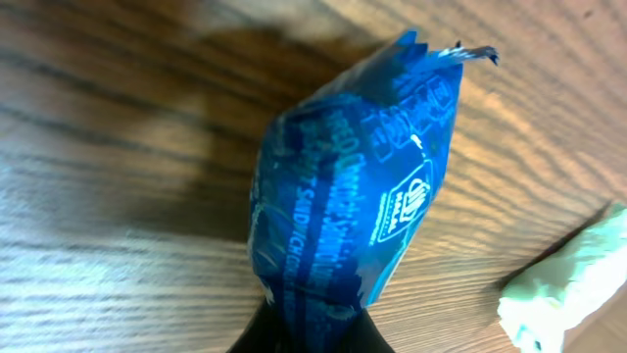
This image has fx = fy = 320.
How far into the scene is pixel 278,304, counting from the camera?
Approximately 0.07 m
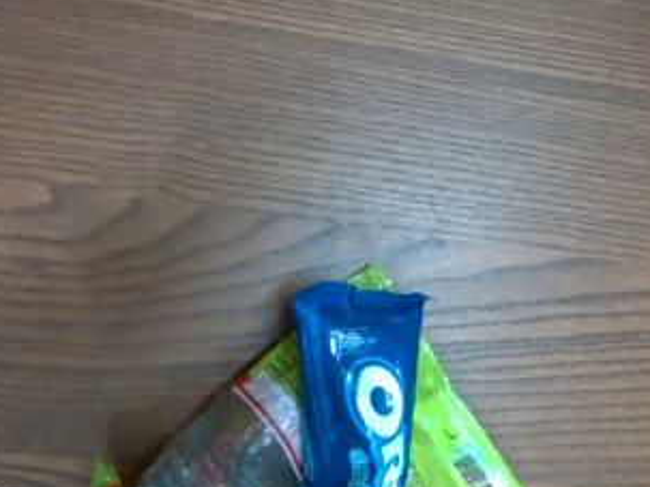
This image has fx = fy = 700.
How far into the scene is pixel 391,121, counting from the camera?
Approximately 0.35 m
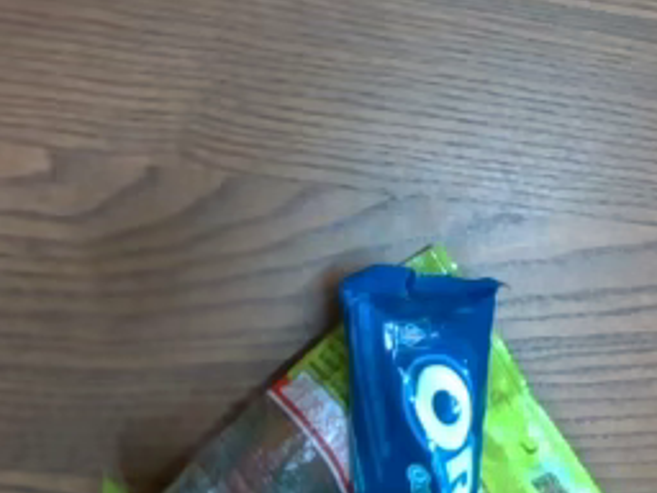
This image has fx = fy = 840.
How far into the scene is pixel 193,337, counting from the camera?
Approximately 0.34 m
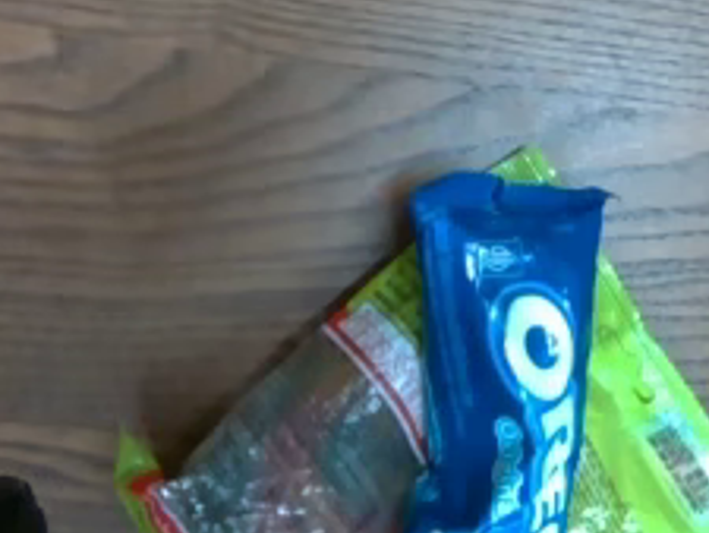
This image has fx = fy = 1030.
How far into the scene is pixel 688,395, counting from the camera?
Approximately 0.33 m
